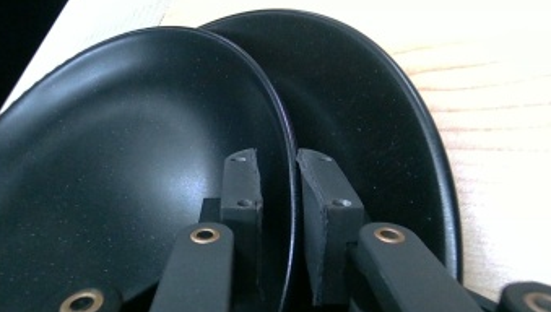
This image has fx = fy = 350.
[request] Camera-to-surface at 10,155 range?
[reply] Roughly 0.191 m
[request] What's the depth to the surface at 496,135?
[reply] Roughly 0.119 m
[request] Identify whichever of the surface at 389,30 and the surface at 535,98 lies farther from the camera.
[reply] The surface at 389,30
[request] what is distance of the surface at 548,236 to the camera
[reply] Roughly 0.100 m
